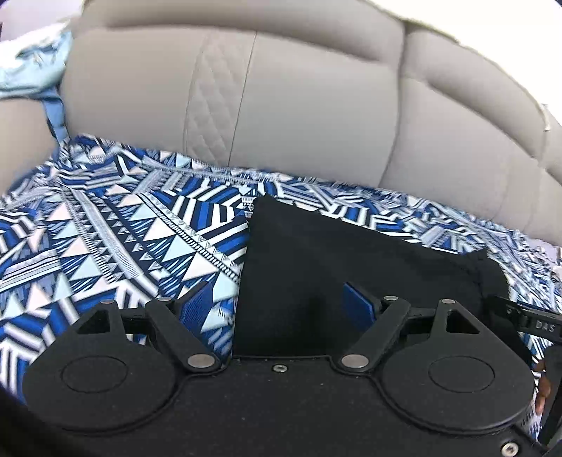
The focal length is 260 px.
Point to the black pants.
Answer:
[351, 260]

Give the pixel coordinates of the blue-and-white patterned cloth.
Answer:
(123, 225)

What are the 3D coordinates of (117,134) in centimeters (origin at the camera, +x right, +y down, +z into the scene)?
(-28.8, -15.6, 38.4)

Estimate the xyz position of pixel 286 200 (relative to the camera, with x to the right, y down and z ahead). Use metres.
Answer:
(0.009, -0.029, 0.346)

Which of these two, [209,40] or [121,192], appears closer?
[121,192]

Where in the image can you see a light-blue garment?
(32, 67)

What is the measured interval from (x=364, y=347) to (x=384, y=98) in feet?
1.584

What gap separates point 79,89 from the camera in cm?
33.9

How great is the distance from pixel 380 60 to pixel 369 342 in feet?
1.721

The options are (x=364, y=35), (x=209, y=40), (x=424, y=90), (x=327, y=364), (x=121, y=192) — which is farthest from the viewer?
(x=424, y=90)

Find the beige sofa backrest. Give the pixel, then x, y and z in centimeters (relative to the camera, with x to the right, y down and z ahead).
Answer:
(299, 95), at (3.2, -20.6, 39.1)

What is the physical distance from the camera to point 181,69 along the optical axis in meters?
0.350

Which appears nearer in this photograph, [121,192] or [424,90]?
[121,192]

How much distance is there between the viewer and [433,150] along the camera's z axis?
46.5 centimetres

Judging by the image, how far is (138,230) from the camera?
0.244 m

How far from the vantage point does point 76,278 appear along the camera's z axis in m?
0.177

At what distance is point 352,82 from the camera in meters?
0.404

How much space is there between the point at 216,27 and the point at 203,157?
0.788 feet

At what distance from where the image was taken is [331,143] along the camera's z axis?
434 millimetres

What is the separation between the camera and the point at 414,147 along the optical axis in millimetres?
465

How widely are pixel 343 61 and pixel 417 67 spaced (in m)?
0.181
